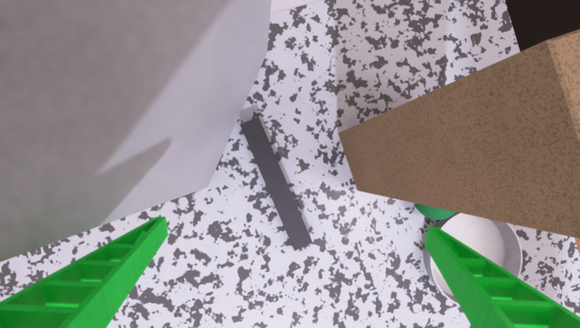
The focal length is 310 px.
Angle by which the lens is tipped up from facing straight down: 6 deg
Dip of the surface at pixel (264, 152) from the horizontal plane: 0 deg
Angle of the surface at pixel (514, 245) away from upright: 8 deg
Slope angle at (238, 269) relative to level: 0 deg
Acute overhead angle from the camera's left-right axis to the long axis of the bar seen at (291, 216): 67 deg
